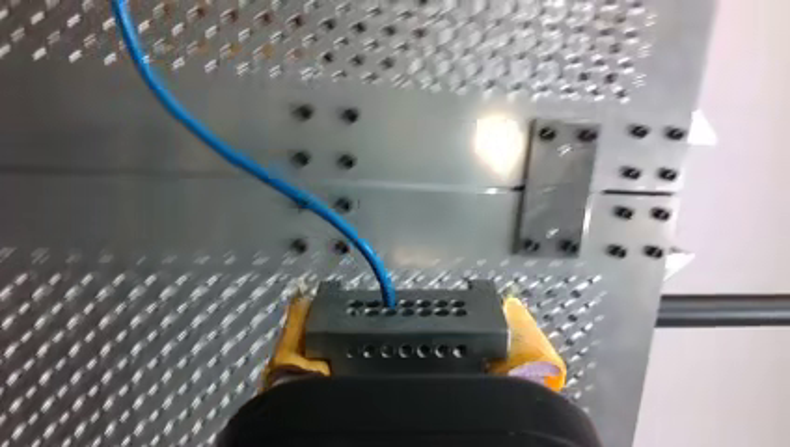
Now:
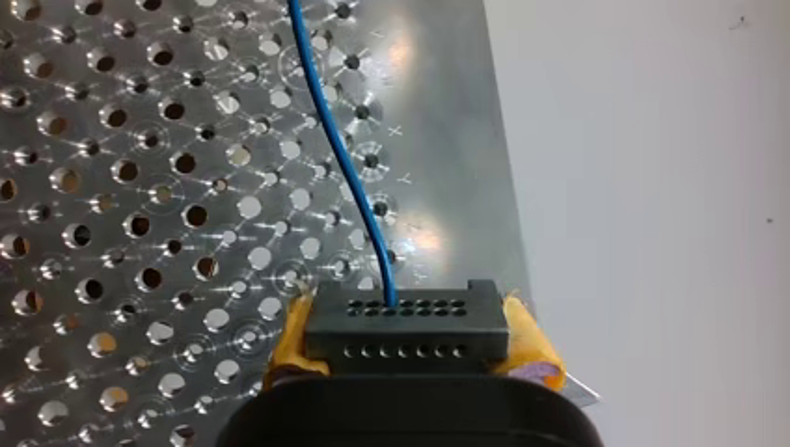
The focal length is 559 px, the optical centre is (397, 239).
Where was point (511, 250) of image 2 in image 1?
[700, 25]
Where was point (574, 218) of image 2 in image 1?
[740, 21]
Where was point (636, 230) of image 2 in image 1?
[774, 41]
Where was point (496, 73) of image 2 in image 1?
out of view
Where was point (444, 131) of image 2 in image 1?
out of view
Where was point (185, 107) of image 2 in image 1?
out of view
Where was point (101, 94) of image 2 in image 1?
out of view
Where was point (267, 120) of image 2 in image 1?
out of view
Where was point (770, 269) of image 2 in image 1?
out of view
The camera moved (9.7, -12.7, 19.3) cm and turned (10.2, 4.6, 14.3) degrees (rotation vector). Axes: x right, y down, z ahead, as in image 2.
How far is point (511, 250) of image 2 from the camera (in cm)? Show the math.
Same point in image 1: (700, 25)
Lens distortion: small
Corrected for the turn = (700, 25) rotated by (-10.2, -4.6, -14.3) degrees = (585, 82)
Disparity in y = 82 - 250 = -168 px
Pixels from centre = 82 - 239 = -157 px
Depth = (focal length * move down - pixels from centre * move ahead) / disparity = (559 * (-12.7) - (-157) * 19.3) / (-168) = (-7099.3 - (-3030.1)) / (-168) = -4069.2 / (-168) = 24.2 cm
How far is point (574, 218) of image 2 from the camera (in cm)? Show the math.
Same point in image 1: (740, 21)
Lens distortion: small
Corrected for the turn = (740, 21) rotated by (-10.2, -4.6, -14.3) degrees = (618, 71)
Disparity in y = 71 - 218 = -147 px
Pixels from centre = 71 - 239 = -168 px
Depth = (focal length * move down - pixels from centre * move ahead) / disparity = (559 * (-12.7) - (-168) * 19.3) / (-147) = (-7099.3 - (-3242.4)) / (-147) = -3856.9 / (-147) = 26.2 cm
